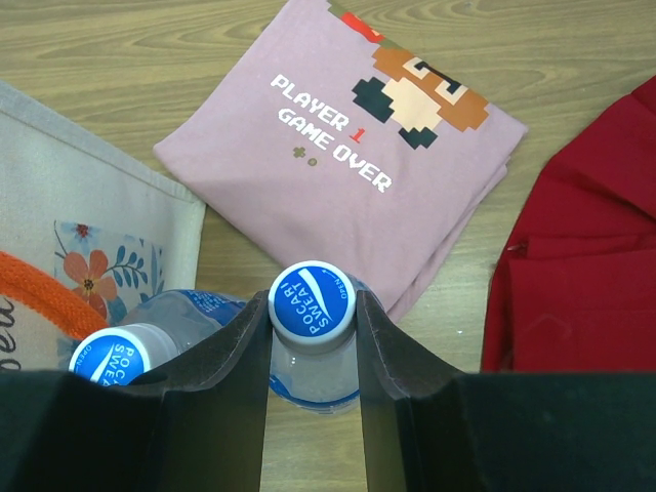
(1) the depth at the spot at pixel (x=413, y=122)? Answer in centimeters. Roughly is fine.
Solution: 33
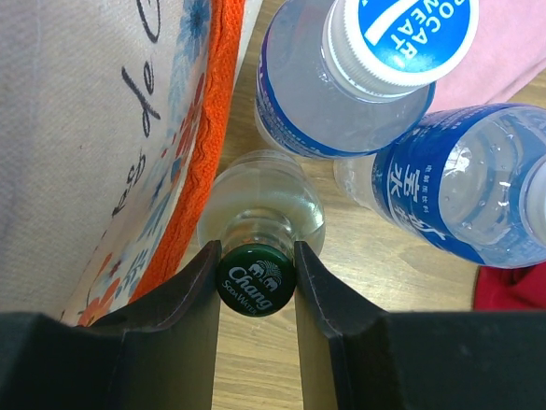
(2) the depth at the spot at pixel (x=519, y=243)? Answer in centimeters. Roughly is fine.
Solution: 12
